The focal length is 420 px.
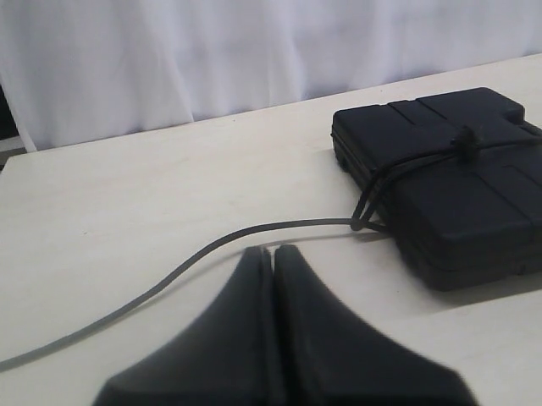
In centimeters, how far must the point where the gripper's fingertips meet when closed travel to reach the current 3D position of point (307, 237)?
28.8

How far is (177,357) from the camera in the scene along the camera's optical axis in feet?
0.209

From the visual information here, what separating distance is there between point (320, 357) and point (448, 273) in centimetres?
28.5

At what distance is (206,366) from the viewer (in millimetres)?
60

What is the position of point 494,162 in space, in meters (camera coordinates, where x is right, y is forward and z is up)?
(0.199, 0.372, 0.019)

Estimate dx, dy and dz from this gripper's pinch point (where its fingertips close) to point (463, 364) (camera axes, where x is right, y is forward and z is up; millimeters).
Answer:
(128, 161, -89)

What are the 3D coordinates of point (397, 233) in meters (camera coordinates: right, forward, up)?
(0.113, 0.367, -0.043)

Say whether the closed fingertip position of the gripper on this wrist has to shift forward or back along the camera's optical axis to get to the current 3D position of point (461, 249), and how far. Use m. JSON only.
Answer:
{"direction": "forward", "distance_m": 0.182}

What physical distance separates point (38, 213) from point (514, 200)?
48.2 cm

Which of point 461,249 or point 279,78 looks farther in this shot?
point 279,78

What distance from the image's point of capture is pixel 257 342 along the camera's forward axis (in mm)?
69

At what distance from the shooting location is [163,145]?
60.5 cm

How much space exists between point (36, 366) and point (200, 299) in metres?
0.126

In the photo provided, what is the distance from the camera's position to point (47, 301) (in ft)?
1.201

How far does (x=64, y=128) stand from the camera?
2.019ft

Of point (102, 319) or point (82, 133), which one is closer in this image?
point (102, 319)

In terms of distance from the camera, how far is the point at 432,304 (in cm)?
32.5

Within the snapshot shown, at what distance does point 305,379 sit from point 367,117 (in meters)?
0.447

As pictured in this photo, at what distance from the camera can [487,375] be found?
27.4 centimetres

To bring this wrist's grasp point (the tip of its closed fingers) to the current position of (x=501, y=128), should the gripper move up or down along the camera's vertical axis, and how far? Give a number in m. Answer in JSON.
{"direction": "up", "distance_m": 0.088}

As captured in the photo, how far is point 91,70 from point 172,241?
0.302 metres

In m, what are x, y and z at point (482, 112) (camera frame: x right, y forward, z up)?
(0.231, 0.457, 0.078)

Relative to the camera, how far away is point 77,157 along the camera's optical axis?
595 millimetres

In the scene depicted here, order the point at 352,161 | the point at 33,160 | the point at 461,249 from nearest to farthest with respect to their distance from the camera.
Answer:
the point at 461,249, the point at 352,161, the point at 33,160

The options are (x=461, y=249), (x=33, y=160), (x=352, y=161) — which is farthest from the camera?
(x=33, y=160)

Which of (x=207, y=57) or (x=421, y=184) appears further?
(x=207, y=57)

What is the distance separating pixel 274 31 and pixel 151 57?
181mm
